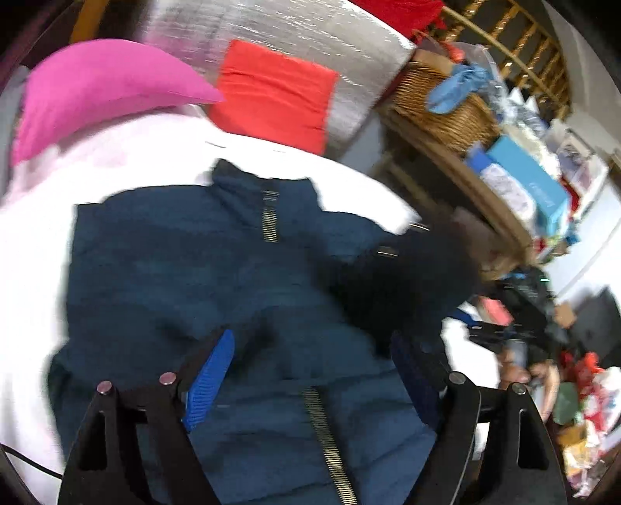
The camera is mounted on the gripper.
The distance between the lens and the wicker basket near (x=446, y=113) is 19.0 inches.
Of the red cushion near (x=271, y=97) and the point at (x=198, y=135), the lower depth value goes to the point at (x=198, y=135).
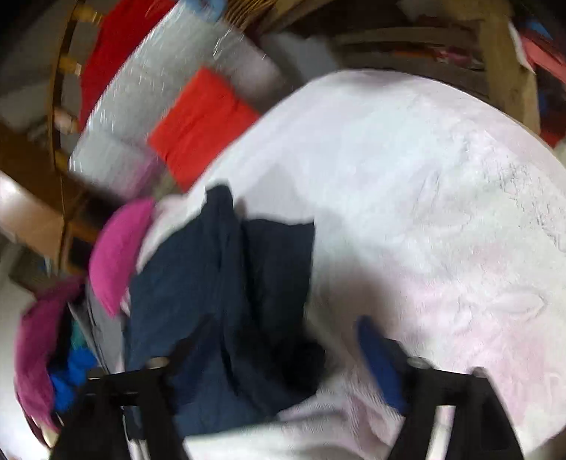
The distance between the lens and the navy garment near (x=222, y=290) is 8.4 inches.
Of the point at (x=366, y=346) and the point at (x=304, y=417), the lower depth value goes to the point at (x=366, y=346).
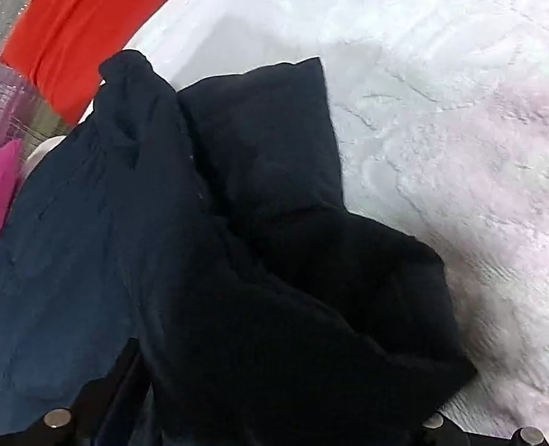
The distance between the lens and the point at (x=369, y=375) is 3.3 inches.
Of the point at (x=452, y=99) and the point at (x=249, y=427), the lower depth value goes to the point at (x=249, y=427).
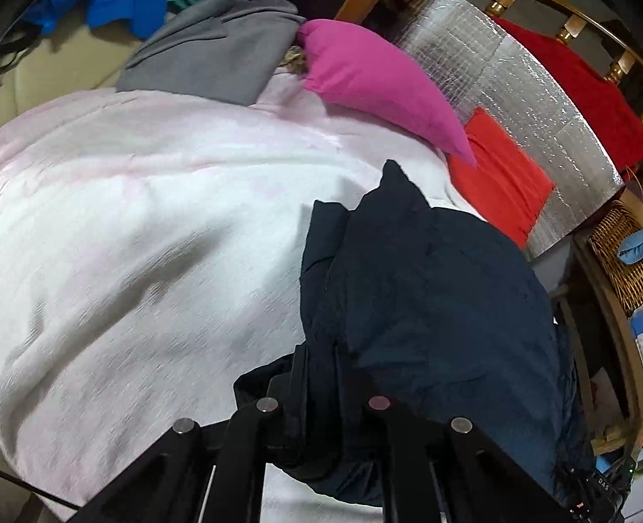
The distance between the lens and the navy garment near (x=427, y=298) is 6.9 inches.
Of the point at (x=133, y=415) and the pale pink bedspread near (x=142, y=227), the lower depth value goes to the point at (x=133, y=415).
